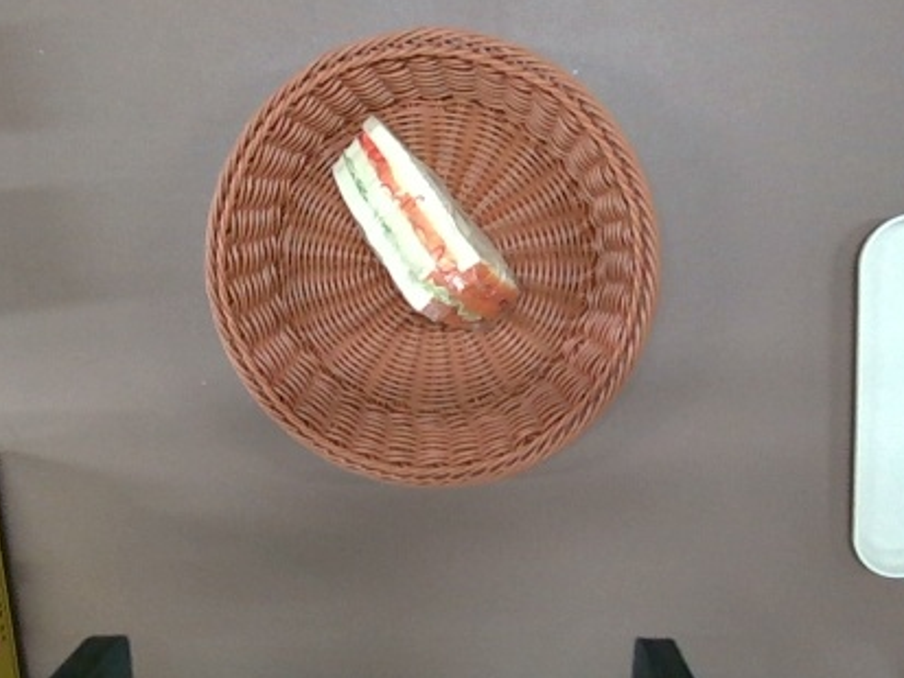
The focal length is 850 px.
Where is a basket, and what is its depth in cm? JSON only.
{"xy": [406, 399], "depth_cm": 61.0}
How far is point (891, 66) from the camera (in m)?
0.556
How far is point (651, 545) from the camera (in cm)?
63.8
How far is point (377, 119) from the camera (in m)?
0.544
